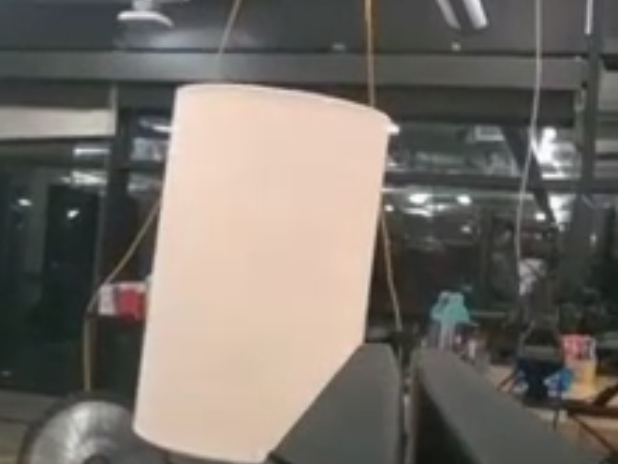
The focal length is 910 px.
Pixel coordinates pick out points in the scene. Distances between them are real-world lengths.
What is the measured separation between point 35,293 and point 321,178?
4695 millimetres

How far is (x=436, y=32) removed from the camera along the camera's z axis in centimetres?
468.8

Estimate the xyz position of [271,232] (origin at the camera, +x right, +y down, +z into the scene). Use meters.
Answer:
(-0.023, 0.000, 0.576)

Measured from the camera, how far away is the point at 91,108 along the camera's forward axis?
16.574 ft

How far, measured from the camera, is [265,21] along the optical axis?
492.4cm

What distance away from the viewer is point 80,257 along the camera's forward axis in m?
4.962

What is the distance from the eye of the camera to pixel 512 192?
448.4 centimetres

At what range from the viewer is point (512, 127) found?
179.24 inches

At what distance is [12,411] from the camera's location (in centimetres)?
492.0

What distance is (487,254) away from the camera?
4372mm

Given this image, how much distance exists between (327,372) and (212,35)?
4522mm

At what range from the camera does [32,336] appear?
16.399ft

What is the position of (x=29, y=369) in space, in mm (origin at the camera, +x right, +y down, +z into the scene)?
(-1508, 744, 4983)

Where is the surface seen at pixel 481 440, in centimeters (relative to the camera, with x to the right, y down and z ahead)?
(1.5, 1.8, 7.8)
